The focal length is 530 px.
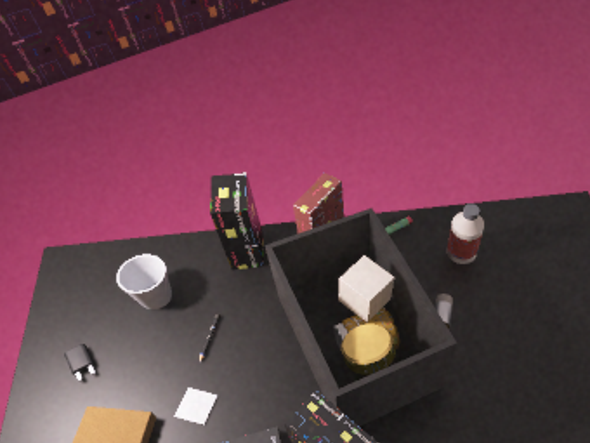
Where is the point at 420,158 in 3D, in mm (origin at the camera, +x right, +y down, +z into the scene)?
(612, -304, 2558)

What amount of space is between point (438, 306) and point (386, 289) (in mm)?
158

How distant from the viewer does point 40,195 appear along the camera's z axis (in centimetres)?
264.6

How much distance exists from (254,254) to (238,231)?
0.07 metres

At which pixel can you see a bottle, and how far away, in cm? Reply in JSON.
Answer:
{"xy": [465, 235], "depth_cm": 97.7}

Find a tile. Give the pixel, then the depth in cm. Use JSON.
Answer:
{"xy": [195, 405], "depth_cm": 91.5}

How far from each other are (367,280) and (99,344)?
52.0cm

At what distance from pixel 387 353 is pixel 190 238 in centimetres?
54.4

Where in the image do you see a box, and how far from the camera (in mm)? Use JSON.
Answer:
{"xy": [365, 289], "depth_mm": 844}

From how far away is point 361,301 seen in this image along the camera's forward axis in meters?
0.85

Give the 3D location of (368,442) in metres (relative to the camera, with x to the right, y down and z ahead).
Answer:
(0.092, 0.281, 0.638)

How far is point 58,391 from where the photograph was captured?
971 mm

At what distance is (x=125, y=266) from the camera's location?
1041 millimetres

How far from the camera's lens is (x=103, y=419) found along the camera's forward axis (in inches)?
35.31

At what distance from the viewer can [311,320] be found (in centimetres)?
99.7

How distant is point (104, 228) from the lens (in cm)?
247.4

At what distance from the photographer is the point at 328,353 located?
947 millimetres
